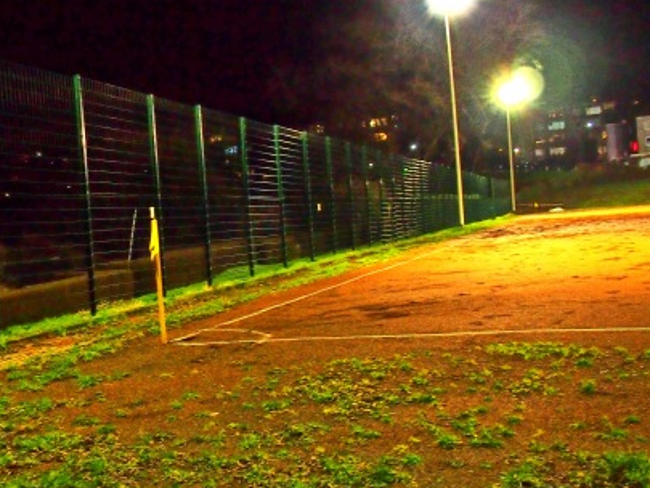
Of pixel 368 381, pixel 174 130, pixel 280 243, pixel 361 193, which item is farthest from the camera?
pixel 361 193

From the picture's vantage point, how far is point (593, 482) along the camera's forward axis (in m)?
3.62

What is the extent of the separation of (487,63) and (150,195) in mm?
37302

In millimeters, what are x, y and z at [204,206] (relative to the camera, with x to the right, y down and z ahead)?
(-2259, -708, 14577)

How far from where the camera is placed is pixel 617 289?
394 inches

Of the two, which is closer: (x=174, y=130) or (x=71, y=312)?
(x=71, y=312)

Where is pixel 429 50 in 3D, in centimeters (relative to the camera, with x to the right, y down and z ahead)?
(594, -1108, 4593)

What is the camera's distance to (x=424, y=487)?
12.1 feet

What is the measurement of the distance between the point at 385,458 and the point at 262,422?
3.56 feet

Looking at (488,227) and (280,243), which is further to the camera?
(488,227)

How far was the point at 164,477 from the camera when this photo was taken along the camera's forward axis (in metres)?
3.98

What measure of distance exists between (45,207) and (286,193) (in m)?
9.36

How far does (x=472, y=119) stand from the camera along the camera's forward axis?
172 ft

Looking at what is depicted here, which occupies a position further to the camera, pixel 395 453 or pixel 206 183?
pixel 206 183

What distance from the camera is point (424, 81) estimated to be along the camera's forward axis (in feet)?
154

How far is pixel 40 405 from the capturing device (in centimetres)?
562

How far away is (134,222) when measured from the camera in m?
12.7

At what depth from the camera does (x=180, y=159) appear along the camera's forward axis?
46.5 feet

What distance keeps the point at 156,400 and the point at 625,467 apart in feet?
10.8

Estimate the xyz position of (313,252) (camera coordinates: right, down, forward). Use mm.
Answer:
(-302, 235, 20571)

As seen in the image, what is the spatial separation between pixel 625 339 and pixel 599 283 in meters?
4.25

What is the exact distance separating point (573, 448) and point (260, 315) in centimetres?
663

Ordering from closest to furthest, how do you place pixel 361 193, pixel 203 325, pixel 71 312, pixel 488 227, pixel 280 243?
pixel 203 325 → pixel 71 312 → pixel 280 243 → pixel 361 193 → pixel 488 227
